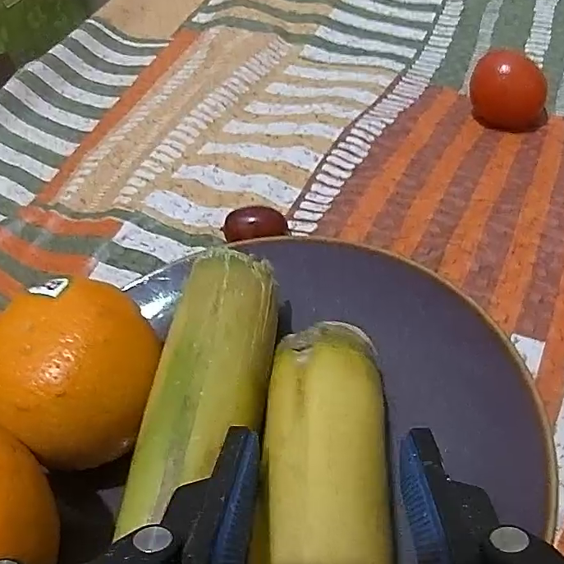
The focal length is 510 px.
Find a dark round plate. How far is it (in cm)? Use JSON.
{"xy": [451, 375], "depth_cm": 15.7}
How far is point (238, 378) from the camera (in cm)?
14.8
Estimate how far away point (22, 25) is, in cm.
108.1
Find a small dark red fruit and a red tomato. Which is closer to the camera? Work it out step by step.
Small dark red fruit: pixel (259, 220), depth ~ 21.4 cm
Red tomato: pixel (506, 90), depth ~ 24.9 cm
Depths: 21.4 < 24.9
Answer: small dark red fruit
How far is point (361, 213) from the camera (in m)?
0.22
